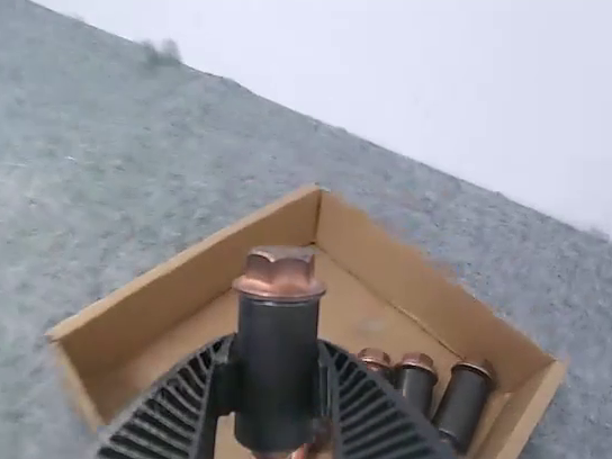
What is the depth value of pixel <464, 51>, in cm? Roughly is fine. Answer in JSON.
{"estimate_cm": 32}
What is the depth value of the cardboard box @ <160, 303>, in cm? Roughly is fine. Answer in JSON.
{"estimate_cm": 22}
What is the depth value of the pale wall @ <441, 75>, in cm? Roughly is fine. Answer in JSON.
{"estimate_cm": 33}
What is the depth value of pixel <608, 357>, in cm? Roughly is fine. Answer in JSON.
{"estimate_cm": 27}
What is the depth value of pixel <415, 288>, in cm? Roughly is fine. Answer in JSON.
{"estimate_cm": 25}
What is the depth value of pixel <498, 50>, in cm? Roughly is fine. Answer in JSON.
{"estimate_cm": 31}
